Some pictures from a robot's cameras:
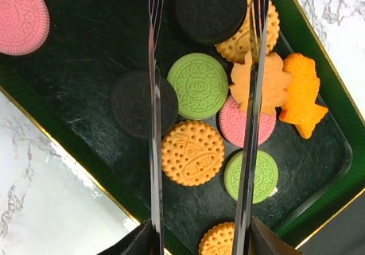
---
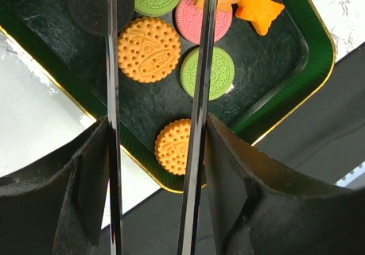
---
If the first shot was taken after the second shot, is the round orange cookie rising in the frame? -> no
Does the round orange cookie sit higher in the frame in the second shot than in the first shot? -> yes
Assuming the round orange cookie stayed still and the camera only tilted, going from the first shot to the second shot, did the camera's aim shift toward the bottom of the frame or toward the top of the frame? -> toward the bottom of the frame
